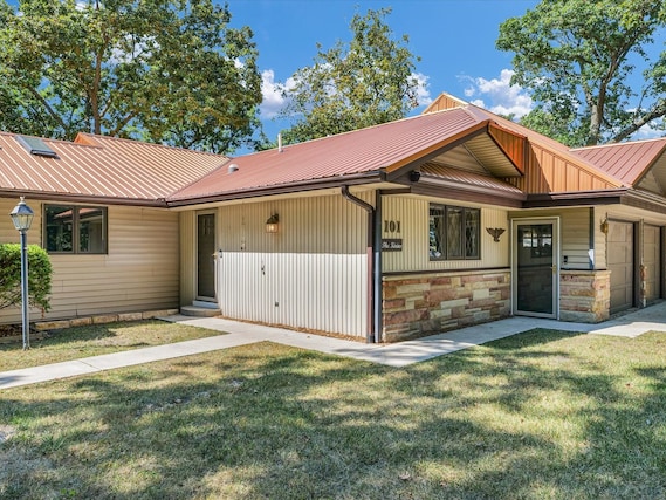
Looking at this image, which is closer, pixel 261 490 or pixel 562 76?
pixel 261 490

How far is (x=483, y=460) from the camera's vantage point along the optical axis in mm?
3192

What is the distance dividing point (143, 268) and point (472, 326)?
6572 mm

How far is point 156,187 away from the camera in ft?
33.7

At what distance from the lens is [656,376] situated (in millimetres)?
5213

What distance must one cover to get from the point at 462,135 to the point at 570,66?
17856 mm

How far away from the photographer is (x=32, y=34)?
17061 mm

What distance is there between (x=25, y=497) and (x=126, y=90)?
19.6m

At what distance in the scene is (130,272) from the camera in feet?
31.4

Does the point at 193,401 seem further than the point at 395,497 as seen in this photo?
Yes

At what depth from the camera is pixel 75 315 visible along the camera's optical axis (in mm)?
8791

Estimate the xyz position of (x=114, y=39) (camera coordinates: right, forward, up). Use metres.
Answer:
(-8.49, 18.44, 8.17)

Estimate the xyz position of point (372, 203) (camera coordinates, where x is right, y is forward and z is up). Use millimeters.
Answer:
(571, 6916, 675)

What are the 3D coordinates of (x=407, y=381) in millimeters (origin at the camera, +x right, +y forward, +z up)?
(780, 5013, -1368)

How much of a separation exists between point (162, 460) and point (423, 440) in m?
1.82

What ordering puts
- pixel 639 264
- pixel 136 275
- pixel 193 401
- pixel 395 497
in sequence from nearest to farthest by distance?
pixel 395 497 → pixel 193 401 → pixel 136 275 → pixel 639 264

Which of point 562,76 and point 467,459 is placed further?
point 562,76

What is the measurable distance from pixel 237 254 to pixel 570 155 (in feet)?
21.9

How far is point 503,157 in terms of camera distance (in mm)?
8974

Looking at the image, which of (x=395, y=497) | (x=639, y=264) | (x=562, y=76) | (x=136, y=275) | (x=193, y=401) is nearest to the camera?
(x=395, y=497)

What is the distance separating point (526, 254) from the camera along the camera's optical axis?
385 inches

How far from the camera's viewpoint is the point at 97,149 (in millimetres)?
11464

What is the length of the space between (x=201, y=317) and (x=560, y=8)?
1910 centimetres
